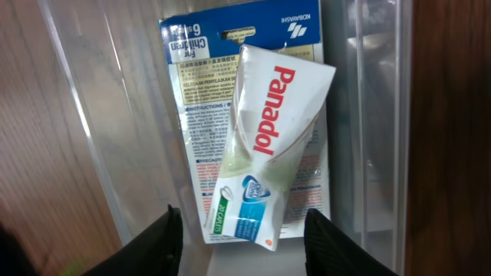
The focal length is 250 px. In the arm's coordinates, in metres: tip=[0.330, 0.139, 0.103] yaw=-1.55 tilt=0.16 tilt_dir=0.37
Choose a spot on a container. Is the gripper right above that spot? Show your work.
Container: pixel (104, 34)
Where the gripper would land: (248, 171)
Error right in the picture: about -0.115 m
Error up in the picture: about 0.083 m
Picture right, in the arm's axes = (cos(yaw), sin(yaw)) = (cos(-1.55), sin(-1.55)) = (0.021, -1.000)
Picture up, in the arm's axes = (-sin(yaw), cos(yaw)) = (1.000, 0.021)
Move = error right * picture right + error up * picture up = -0.115 * (0.021, -1.000) + 0.083 * (1.000, 0.021) = (0.081, 0.117) m
Goal = tip + move = (0.330, 0.139) + (0.081, 0.117) = (0.411, 0.256) m
Length of the move = sqrt(0.081^2 + 0.117^2) = 0.142 m
Lined up (within 0.02 m)? 0.142 >= 0.02, so no
